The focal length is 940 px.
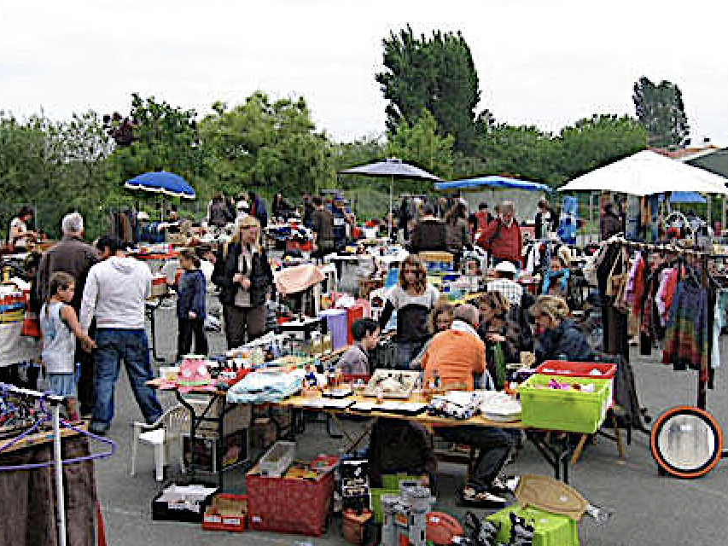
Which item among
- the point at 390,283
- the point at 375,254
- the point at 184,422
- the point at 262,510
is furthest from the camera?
the point at 375,254

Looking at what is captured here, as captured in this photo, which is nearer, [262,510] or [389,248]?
[262,510]

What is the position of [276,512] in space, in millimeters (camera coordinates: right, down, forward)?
(-524, 1442, 5655)

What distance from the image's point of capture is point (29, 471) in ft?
12.7

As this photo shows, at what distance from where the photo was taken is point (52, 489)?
12.8 feet

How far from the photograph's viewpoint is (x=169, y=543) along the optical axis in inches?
215

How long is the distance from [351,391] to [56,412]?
2558 mm

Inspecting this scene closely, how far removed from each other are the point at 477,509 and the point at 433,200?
22.5 metres

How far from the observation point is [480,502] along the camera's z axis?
596cm

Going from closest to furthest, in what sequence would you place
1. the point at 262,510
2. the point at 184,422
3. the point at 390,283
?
the point at 262,510, the point at 184,422, the point at 390,283

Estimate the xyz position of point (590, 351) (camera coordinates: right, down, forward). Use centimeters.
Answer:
(161, 56, 673)

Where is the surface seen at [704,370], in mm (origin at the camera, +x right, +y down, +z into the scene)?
(2493, 716, 6967)

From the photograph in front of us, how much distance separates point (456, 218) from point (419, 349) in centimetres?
798

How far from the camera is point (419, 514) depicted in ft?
17.0

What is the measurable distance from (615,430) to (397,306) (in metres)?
1.88

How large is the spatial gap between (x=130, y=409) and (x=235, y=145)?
20161mm

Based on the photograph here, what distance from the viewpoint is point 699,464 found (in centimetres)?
663

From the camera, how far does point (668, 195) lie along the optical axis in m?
11.3

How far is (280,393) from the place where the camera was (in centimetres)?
585

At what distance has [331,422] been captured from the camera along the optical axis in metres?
7.83

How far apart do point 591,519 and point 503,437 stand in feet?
2.37

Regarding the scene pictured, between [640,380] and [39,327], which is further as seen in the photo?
[640,380]

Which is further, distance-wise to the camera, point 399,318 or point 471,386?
point 399,318
